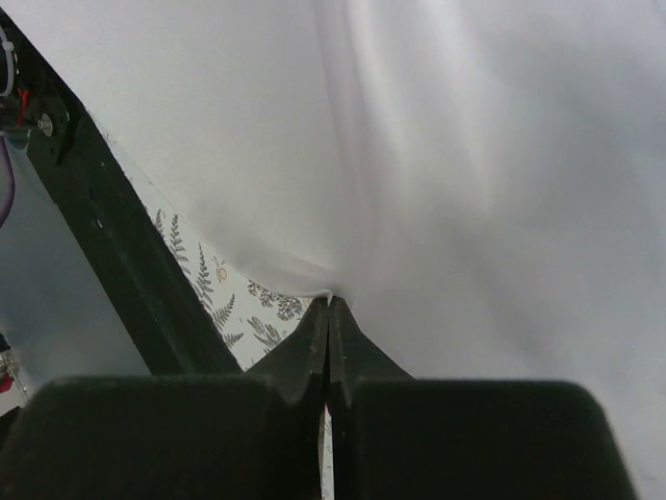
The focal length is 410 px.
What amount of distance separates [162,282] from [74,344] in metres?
0.236

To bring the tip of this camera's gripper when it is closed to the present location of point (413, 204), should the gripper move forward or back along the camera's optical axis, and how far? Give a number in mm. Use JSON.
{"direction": "forward", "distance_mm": 31}

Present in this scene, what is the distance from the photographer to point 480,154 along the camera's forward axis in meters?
0.161

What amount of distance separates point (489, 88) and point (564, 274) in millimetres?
76

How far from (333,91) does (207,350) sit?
21.5cm

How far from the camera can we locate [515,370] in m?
0.175

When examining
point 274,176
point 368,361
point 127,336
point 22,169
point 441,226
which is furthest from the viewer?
point 22,169

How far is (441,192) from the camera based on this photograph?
173 mm

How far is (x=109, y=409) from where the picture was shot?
0.105ft

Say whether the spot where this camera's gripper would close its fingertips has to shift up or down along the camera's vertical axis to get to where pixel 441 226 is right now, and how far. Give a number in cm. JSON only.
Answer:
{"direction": "up", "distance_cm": 3.1}

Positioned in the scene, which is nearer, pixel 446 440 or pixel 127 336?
pixel 446 440

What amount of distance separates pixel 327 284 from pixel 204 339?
0.170 m

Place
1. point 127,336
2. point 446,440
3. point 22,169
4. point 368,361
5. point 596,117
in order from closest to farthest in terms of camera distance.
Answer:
point 446,440
point 368,361
point 596,117
point 127,336
point 22,169

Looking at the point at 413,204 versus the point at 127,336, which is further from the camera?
the point at 127,336

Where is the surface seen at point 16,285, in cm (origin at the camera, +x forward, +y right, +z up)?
(53.5, -42.0, -4.1)

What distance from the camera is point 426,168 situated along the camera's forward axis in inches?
6.83

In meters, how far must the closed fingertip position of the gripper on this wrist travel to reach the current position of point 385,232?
0.057

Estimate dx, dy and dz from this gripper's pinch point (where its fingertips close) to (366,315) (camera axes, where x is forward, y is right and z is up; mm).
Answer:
(61, 19, -12)

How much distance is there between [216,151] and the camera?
198mm

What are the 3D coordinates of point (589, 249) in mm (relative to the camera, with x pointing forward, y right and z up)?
(148, 94, 2)

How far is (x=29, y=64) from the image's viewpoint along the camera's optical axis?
350 millimetres

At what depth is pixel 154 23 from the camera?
187 mm

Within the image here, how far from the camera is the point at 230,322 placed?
284mm

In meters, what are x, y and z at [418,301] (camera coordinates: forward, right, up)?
(0.193, 0.040, -0.022)

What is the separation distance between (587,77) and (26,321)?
26.37 inches

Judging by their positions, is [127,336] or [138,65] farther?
[127,336]

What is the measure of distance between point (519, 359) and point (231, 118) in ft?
0.560
